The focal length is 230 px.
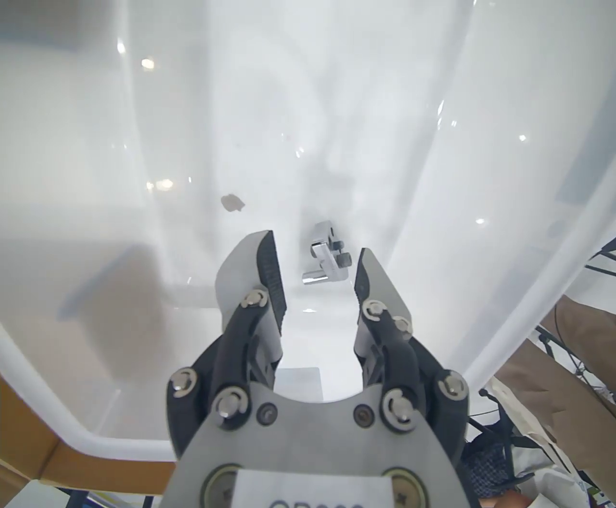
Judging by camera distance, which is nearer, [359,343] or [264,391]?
[264,391]

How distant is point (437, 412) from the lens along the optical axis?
0.062 meters

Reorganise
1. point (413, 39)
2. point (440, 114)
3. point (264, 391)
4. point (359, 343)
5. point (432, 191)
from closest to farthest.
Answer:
1. point (264, 391)
2. point (359, 343)
3. point (413, 39)
4. point (440, 114)
5. point (432, 191)

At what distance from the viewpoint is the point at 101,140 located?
0.395ft

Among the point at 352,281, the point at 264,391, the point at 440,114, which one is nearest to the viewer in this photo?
the point at 264,391

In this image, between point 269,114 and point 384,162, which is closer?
point 269,114

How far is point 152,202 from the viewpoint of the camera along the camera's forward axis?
143 mm

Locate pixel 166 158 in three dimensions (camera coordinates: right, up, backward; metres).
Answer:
(-0.080, 0.057, -0.131)

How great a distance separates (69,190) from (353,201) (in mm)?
181

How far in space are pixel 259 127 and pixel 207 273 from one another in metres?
0.109

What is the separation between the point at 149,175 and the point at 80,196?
0.155 feet

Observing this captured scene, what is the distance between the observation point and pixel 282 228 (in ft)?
0.539

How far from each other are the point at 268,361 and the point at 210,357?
25 mm

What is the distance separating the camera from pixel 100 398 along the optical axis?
0.370 feet

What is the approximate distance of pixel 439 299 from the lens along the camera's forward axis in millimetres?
223

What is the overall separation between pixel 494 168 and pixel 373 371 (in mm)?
171

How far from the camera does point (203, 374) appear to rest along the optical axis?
0.074m

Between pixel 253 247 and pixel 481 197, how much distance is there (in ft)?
0.566

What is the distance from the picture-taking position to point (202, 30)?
0.104 meters

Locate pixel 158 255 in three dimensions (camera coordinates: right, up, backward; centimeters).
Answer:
(-10.3, 0.0, -16.1)

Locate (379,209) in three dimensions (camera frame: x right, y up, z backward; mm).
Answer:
(56, 33, -166)

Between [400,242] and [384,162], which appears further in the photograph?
[400,242]

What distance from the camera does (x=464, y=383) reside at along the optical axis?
0.226 ft
